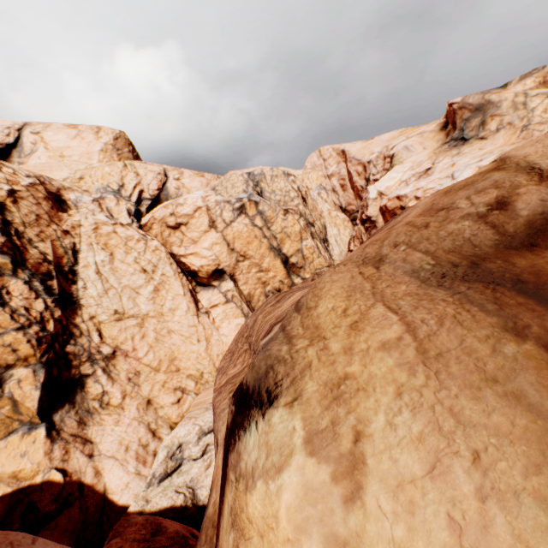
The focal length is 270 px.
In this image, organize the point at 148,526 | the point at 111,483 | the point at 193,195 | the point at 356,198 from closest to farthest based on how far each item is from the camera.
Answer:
the point at 148,526 → the point at 111,483 → the point at 193,195 → the point at 356,198

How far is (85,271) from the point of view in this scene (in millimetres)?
20984

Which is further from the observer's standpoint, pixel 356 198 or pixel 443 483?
pixel 356 198

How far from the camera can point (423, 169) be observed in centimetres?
3033

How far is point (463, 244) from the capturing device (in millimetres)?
3688

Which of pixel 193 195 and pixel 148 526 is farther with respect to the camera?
pixel 193 195

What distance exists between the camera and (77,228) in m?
21.9

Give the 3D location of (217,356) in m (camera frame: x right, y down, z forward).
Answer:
(-5.06, 7.46, 24.73)

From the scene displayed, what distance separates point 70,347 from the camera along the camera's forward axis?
58.6 feet

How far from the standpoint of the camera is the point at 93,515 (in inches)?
543

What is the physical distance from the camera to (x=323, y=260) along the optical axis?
33844 mm

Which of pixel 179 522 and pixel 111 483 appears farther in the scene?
pixel 111 483

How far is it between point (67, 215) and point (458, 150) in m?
37.3

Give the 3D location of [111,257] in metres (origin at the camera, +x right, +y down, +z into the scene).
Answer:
(-13.61, -1.40, 22.98)

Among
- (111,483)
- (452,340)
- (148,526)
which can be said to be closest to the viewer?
(452,340)

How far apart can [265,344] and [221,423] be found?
2967mm

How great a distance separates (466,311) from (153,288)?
1003 inches

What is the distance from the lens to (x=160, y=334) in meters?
23.0

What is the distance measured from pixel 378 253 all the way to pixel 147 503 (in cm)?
1773

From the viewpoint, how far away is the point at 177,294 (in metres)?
25.6

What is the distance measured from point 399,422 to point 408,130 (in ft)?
152

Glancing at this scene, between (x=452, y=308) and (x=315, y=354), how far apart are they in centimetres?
132

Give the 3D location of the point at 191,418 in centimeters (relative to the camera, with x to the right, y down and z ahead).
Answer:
(-538, 940, 1784)
